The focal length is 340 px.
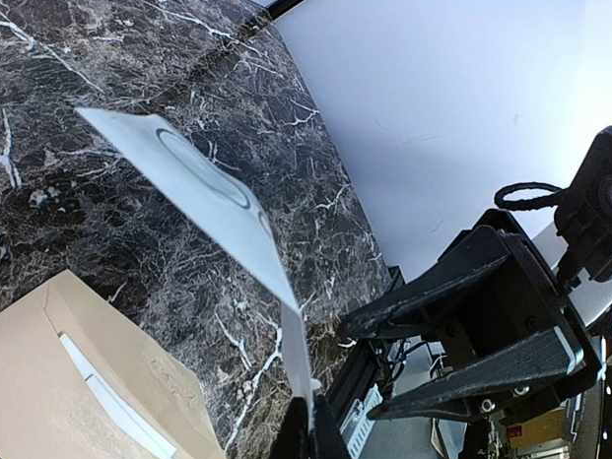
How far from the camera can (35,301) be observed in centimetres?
17.5

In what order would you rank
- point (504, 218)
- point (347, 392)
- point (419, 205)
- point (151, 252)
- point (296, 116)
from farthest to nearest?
point (419, 205) → point (296, 116) → point (347, 392) → point (151, 252) → point (504, 218)

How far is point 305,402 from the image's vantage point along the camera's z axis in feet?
0.279

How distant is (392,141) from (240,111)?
39.3cm

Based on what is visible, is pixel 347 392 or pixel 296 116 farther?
pixel 296 116

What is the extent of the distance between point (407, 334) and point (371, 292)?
1.580ft

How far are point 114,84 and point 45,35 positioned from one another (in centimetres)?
9.3

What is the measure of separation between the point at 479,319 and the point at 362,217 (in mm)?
562

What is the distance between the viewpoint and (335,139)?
780 mm

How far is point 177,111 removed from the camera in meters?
0.353

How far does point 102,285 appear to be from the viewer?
0.225 metres

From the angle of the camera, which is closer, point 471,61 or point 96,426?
point 96,426

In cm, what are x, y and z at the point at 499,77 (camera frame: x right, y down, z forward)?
(41.2, -32.3, 59.0)

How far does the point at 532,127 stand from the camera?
585 millimetres

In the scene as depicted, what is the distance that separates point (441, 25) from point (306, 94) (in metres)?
0.347

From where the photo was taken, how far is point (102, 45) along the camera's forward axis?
279 millimetres

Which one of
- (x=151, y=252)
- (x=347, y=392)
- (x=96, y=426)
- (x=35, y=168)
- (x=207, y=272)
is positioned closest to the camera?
(x=96, y=426)

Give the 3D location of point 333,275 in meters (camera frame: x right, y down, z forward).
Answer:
(0.043, 0.072, 0.528)

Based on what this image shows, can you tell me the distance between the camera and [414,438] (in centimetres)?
59.0

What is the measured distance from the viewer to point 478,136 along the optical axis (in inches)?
25.38

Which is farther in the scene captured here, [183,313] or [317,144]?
[317,144]

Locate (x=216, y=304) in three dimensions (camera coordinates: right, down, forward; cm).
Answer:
(-8.8, 7.4, 31.8)

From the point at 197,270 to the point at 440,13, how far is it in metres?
0.719
